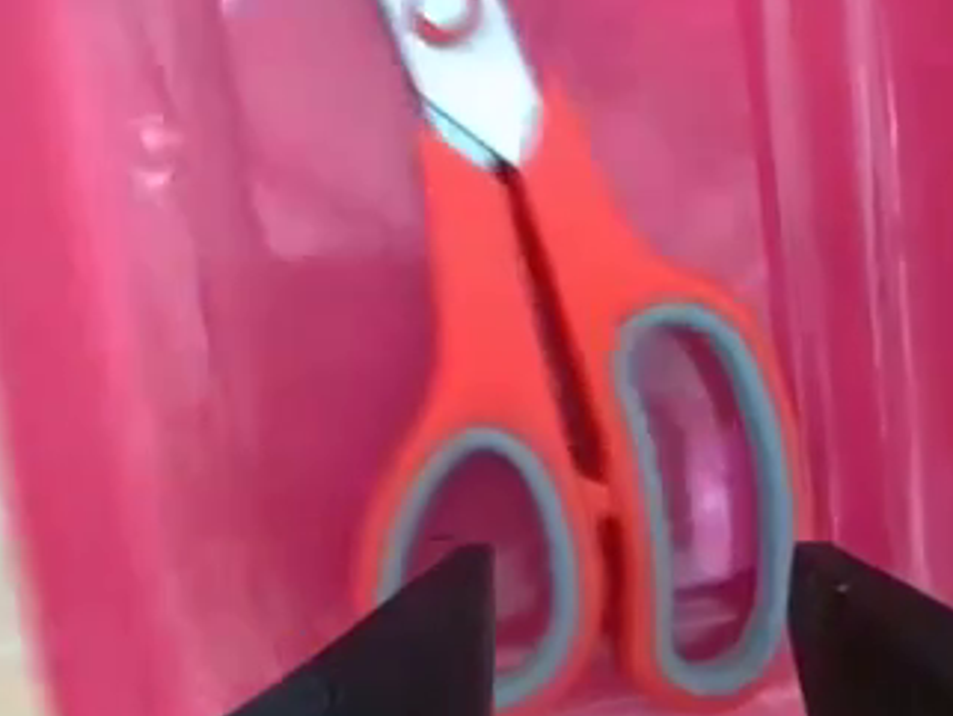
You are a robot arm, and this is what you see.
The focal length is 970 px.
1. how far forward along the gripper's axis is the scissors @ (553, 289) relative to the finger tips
I'd say 53 mm.
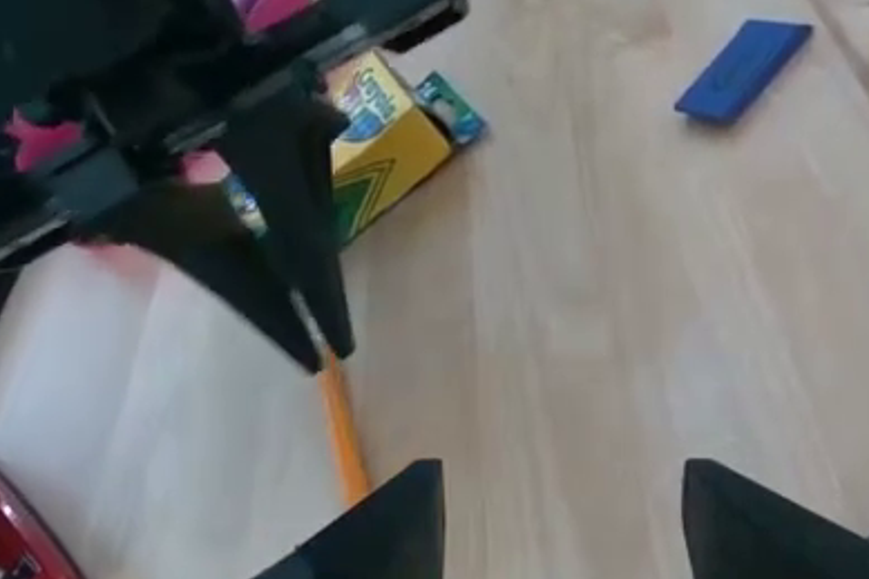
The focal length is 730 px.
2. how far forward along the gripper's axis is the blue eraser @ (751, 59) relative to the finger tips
I'd say 161 mm.
